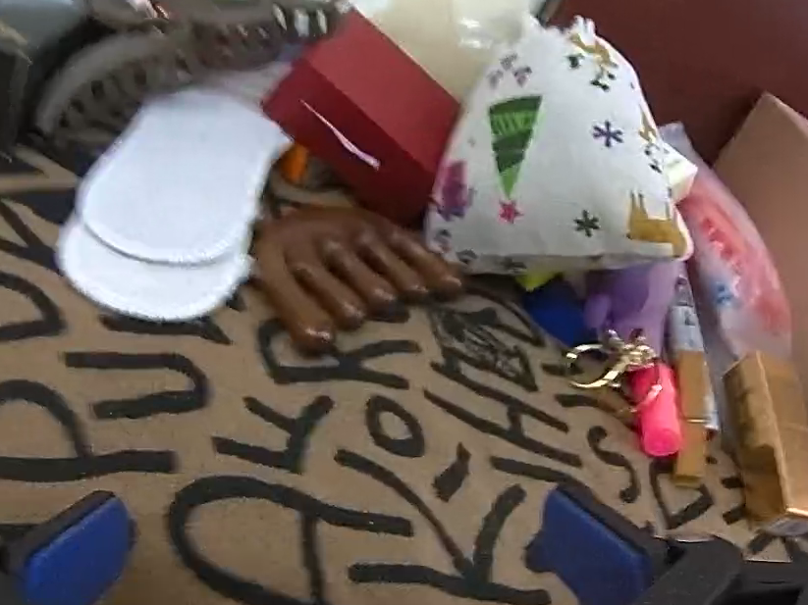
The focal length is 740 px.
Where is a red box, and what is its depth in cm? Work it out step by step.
Position in the image: (370, 119)
Edge pixels: (302, 56), (435, 174)
Size in pixels = √((435 - 302)² + (174 - 56)²) = 178 px
Physical size ≈ 7.3 cm
Distance = focal length × physical size / size in pixels = 740 × 7.3 / 178 = 30.3 cm
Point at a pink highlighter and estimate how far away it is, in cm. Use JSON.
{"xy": [660, 418], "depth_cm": 27.2}
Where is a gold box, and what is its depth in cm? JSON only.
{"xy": [778, 442], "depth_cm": 27.2}
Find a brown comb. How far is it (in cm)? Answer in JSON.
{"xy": [350, 276], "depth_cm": 26.6}
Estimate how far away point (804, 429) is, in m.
0.284
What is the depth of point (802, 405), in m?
0.294
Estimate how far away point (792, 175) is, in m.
0.369
